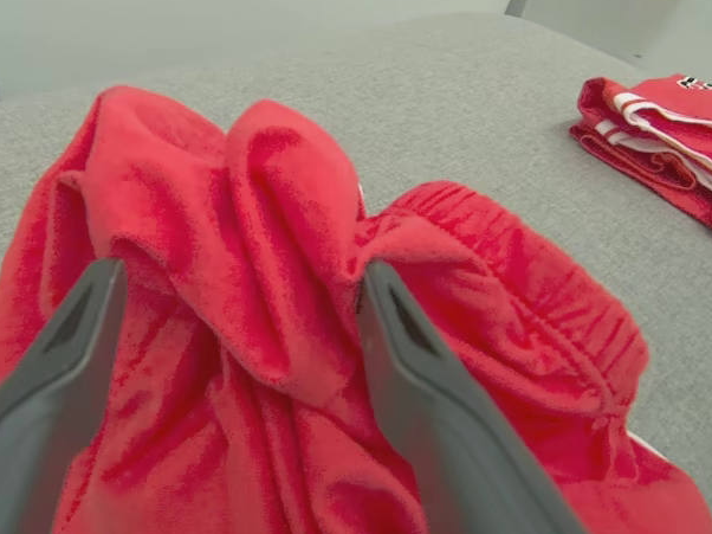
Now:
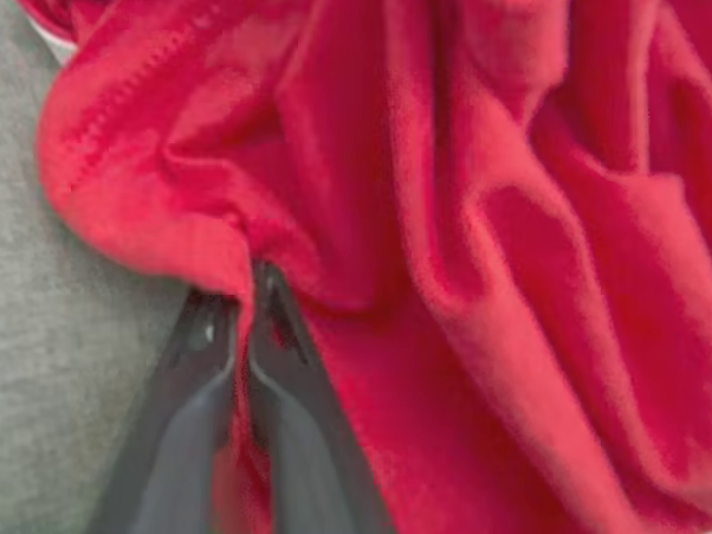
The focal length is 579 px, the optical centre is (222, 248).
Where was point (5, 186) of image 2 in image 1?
out of view
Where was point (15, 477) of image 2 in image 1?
out of view
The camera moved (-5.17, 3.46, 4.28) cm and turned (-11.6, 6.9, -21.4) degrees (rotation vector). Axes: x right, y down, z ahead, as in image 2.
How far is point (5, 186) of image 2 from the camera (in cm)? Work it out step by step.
Same point in image 1: out of view, so can't triangulate
Estimated depth ≈ 11.0 cm
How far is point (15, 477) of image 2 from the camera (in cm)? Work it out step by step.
Same point in image 1: out of view, so can't triangulate
Estimated depth ≈ 9.0 cm
